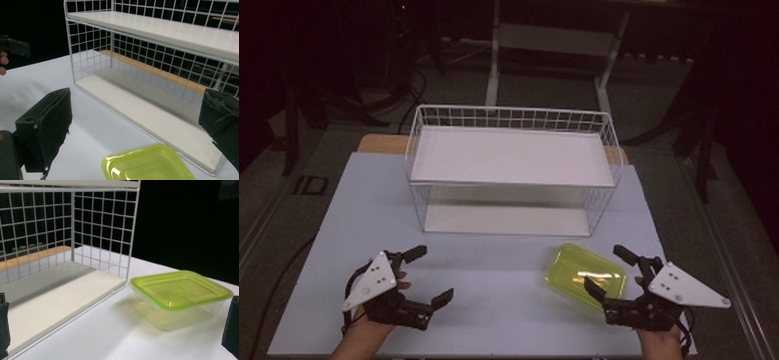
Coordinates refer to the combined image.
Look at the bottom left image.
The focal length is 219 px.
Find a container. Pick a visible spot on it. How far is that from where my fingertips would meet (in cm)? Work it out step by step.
Where the fingertips would meet: pixel (114, 309), depth ~ 11.4 cm
Container: pixel (180, 295), depth ~ 34.4 cm
Forward = object depth - fingertip depth = 34.4 - 11.4 = 23.0 cm
Right of the fingertips ~ 12.4 cm
Down from the fingertips ~ -0.7 cm
Total distance = sqrt(forward**2 + right**2 + down**2) = sqrt(23.0**2 + 12.4**2 + (-0.7)**2) = 26.1 cm
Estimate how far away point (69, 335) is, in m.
0.318
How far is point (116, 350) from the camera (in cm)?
29.6
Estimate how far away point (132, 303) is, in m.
0.410
